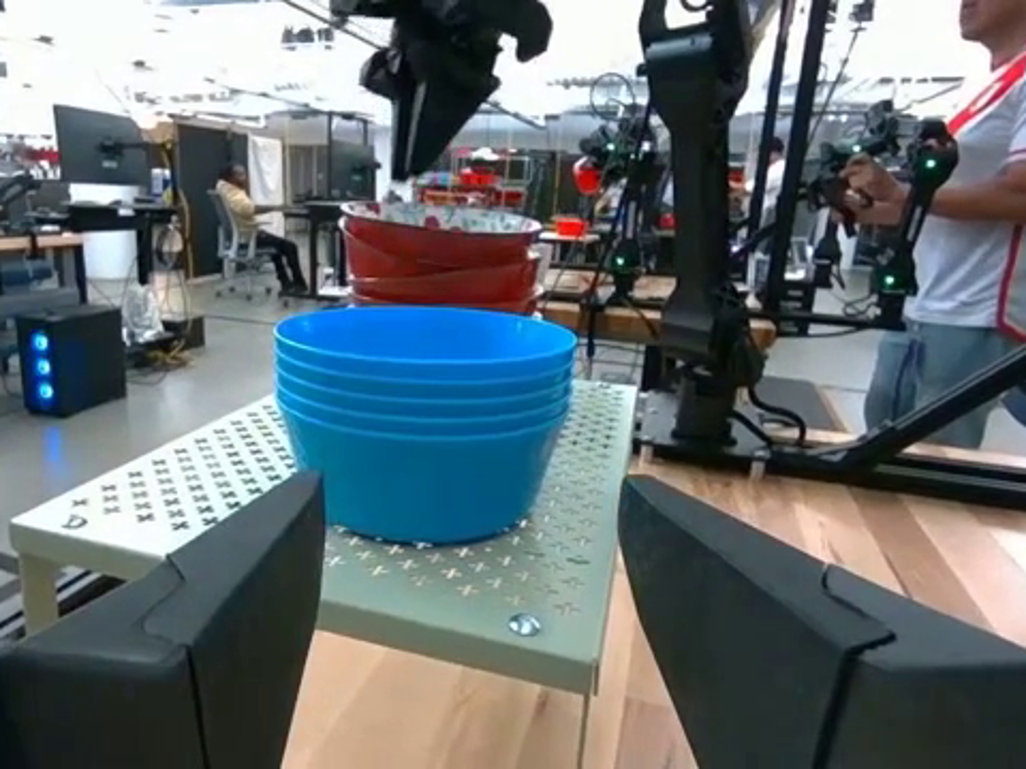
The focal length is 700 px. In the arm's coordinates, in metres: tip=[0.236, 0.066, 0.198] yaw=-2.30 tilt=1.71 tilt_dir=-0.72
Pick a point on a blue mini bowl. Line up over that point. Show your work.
Blue mini bowl: pixel (420, 490)
Where the gripper would land: below the picture
Error right in the picture ≈ -0.008 m
Error up in the picture ≈ 0.128 m
Picture right, in the arm's axes = (cos(yaw), sin(yaw)) = (cos(-2.30), sin(-2.30)) = (-0.666, -0.746)
Picture up, in the arm's axes = (-sin(yaw), cos(yaw)) = (0.746, -0.666)
Move = error right · picture right + error up · picture up = -0.008 · (-0.666, -0.746) + 0.128 · (0.746, -0.666) = (0.101, -0.079) m
Goal = tip + move = (0.236, 0.066) + (0.101, -0.079) = (0.337, -0.013) m
Distance to move = √(0.101² + (-0.079)²) = 0.128 m
Lined up already (within 0.02 m)? 0.128 ≥ 0.02, so no
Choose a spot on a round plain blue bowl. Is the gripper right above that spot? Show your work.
Round plain blue bowl: pixel (366, 385)
Where the gripper would land: below the picture
Error right in the picture ≈ -0.027 m
Error up in the picture ≈ 0.118 m
Picture right, in the arm's axes = (cos(yaw), sin(yaw)) = (cos(-2.30), sin(-2.30)) = (-0.666, -0.746)
Picture up, in the arm's axes = (-sin(yaw), cos(yaw)) = (0.746, -0.666)
Move = error right · picture right + error up · picture up = -0.027 · (-0.666, -0.746) + 0.118 · (0.746, -0.666) = (0.106, -0.058) m
Goal = tip + move = (0.236, 0.066) + (0.106, -0.058) = (0.342, 0.008) m
Distance to move = √(0.106² + (-0.058)²) = 0.121 m
Lined up (within 0.02 m)? 0.121 ≥ 0.02, so no
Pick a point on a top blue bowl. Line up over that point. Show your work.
Top blue bowl: pixel (405, 342)
Where the gripper would land: below the picture
Error right in the picture ≈ -0.018 m
Error up in the picture ≈ 0.217 m
Picture right, in the arm's axes = (cos(yaw), sin(yaw)) = (cos(-2.30), sin(-2.30)) = (-0.666, -0.746)
Picture up, in the arm's axes = (-sin(yaw), cos(yaw)) = (0.746, -0.666)
Move = error right · picture right + error up · picture up = -0.018 · (-0.666, -0.746) + 0.217 · (0.746, -0.666) = (0.174, -0.131) m
Goal = tip + move = (0.236, 0.066) + (0.174, -0.131) = (0.410, -0.065) m
Distance to move = √(0.174² + (-0.131)²) = 0.218 m
Lined up already (within 0.02 m)? 0.218 ≥ 0.02, so no
